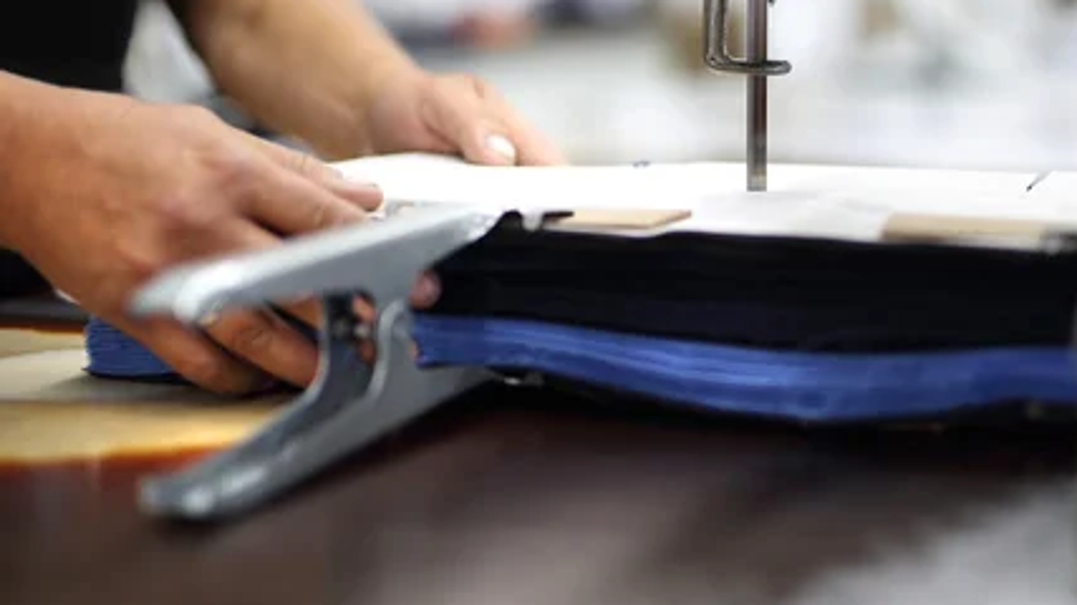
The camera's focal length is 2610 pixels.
> Looking at this photo, what's the depth of the metal clamp at pixel [341, 374]? (Unit: cm) No need to be exact.
About 98 cm
> Guess how far the black fabric layer at pixel [974, 296] is from the lens. (Unit: cm) No need to be exact.
About 99 cm
> In the actual world, the black fabric layer at pixel [974, 296] is how far from the point at [884, 270]? (Unit: cm) No need to be exact.
About 4 cm
> Does the stack of fabric at pixel [947, 298] sit beyond the 200 cm mark from the camera?
No
> What's the distance from my viewpoint to the blue fabric layer at pixel [924, 376]? (Unit: cm) No need to be exact.
About 100 cm
